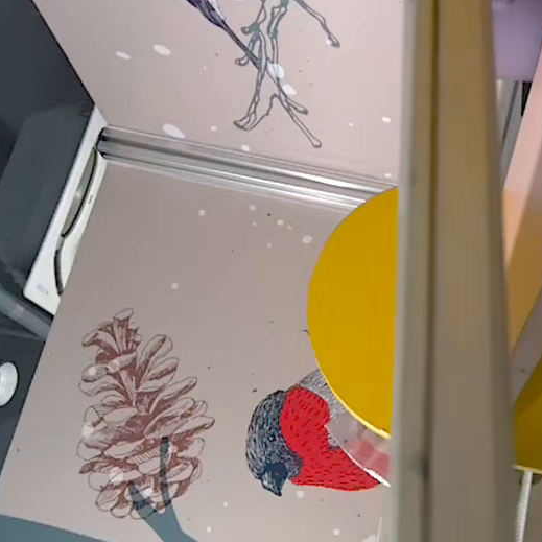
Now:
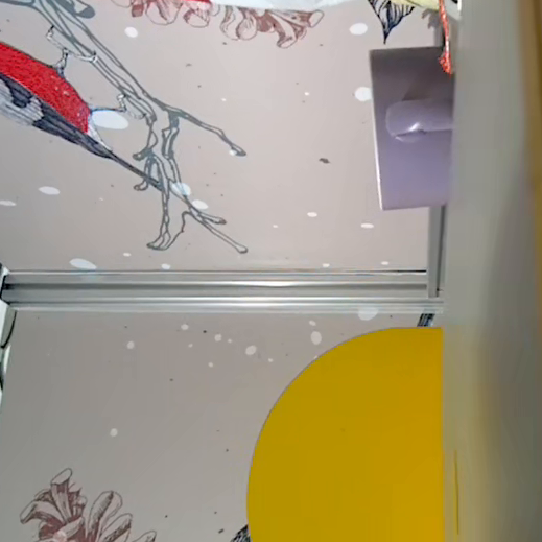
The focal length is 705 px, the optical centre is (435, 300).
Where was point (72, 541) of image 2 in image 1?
[124, 371]
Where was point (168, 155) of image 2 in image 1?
[272, 33]
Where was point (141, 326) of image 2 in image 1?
[213, 199]
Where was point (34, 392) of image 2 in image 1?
[110, 241]
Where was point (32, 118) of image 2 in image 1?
out of view
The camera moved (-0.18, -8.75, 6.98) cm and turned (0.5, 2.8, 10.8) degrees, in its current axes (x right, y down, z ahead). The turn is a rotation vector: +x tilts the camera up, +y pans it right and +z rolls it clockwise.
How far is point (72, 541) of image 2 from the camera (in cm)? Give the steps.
Match in image 1: (124, 371)
Lens distortion: small, but non-square pixels can throw off triangulation
Depth: about 79.4 cm
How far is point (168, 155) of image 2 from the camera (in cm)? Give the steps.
Match in image 1: (272, 33)
Lens distortion: small, but non-square pixels can throw off triangulation
Depth: about 65.8 cm
